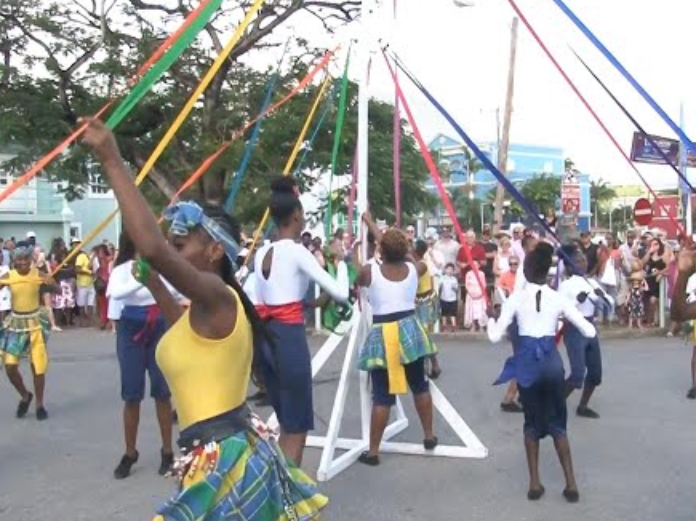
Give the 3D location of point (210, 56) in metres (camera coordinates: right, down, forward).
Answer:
(-2.87, -4.27, 18.10)

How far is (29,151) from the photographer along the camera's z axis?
17.6 meters

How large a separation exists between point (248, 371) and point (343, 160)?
1535cm

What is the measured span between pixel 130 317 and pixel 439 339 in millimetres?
8474

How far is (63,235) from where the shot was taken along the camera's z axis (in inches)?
1328

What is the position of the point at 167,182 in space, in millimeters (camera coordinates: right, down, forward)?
(-3805, -1636, 18304)

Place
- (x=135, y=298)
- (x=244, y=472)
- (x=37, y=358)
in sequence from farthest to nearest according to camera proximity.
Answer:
(x=37, y=358), (x=135, y=298), (x=244, y=472)

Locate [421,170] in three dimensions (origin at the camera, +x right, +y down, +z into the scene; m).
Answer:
(2.15, -2.64, 24.94)

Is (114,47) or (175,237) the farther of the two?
(114,47)

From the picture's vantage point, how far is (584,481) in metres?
6.00

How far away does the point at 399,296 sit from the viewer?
21.7 ft

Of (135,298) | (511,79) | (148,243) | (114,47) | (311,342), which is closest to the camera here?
(148,243)

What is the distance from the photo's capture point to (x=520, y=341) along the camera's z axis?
5.79m

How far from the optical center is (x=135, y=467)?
6.71m

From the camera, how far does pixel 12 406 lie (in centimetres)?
933

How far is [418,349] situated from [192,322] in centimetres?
371

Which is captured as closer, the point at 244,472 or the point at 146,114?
the point at 244,472

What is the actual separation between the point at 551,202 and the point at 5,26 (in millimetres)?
29337

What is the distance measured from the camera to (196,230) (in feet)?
10.1

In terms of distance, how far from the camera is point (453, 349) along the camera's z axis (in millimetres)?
13271

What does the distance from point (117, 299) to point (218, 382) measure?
10.3 feet

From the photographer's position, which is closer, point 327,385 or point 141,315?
point 141,315

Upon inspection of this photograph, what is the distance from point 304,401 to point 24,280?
15.0 feet
